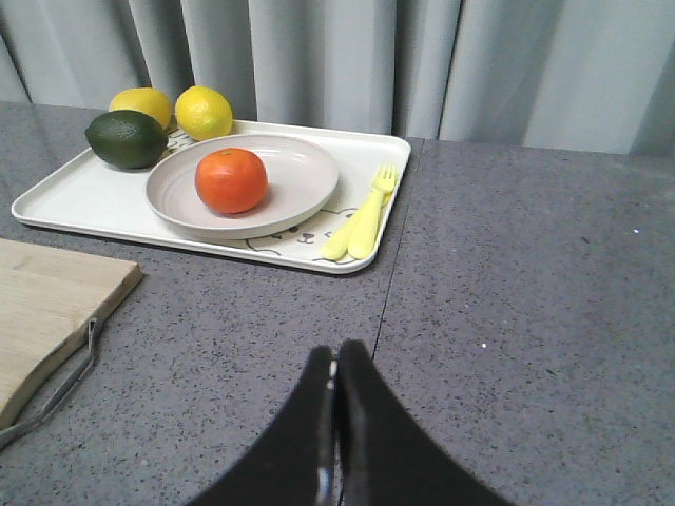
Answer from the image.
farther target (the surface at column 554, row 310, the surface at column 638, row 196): the surface at column 638, row 196
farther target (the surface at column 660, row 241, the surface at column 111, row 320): the surface at column 660, row 241
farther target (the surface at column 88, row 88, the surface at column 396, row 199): the surface at column 88, row 88
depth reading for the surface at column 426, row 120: 66.4 cm
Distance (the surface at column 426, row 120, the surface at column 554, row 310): 33.1 cm
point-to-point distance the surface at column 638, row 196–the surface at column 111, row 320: 52.4 cm
